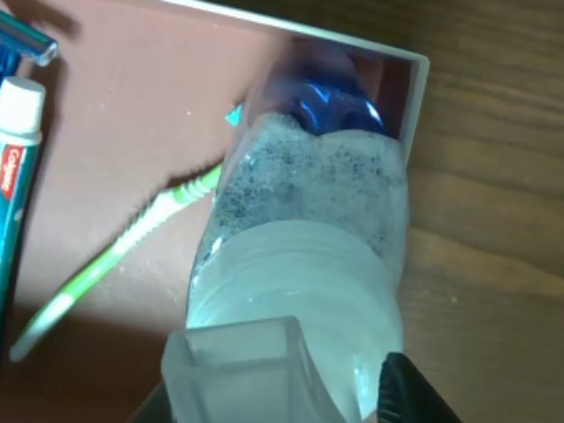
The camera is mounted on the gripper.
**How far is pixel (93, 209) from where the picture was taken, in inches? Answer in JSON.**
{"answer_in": 9.5}

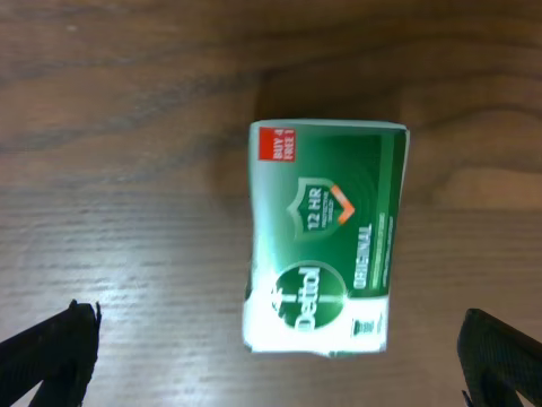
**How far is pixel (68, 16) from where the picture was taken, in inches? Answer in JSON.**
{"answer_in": 5.3}

